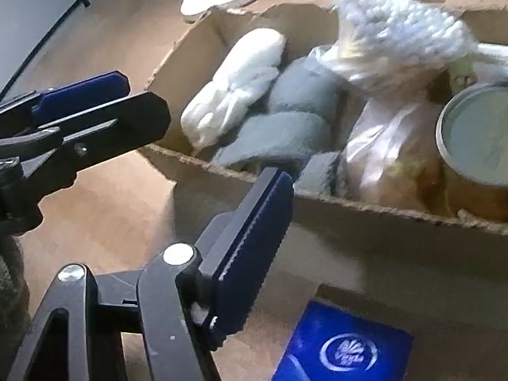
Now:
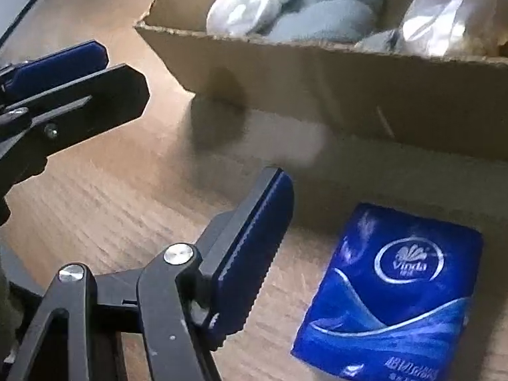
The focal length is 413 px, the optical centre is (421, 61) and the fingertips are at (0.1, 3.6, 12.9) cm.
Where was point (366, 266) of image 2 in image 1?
[314, 354]
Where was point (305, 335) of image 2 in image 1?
out of view
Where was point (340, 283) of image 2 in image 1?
[293, 367]
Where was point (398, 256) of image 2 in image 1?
[340, 348]
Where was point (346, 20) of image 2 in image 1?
[298, 136]
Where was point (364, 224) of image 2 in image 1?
[314, 320]
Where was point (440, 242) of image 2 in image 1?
[375, 340]
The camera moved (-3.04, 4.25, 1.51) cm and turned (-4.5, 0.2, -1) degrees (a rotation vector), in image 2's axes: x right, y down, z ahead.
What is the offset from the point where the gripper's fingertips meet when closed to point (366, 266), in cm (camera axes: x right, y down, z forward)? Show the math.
Match in image 1: (314, 354)
Lens distortion: too large to triangulate
Depth by eye: about 14.2 cm
Right of the camera: about -2.1 cm
Down from the camera: about 7.8 cm
Offset = (right, down, depth) - fingertips = (-2.1, 7.8, 14.2) - (0.1, 3.6, 12.9) = (-2.2, 4.2, 1.3) cm
Is that point where the fingertips would close? no
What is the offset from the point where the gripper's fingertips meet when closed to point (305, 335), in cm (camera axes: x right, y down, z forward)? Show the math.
Match in image 1: out of view, so can't triangulate
Depth by eye: about 12.4 cm
Right of the camera: about -4.3 cm
Down from the camera: about 10.2 cm
Offset = (right, down, depth) - fingertips = (-4.3, 10.2, 12.4) - (0.1, 3.6, 12.9) = (-4.4, 6.6, -0.5) cm
Is that point where the fingertips would close? no
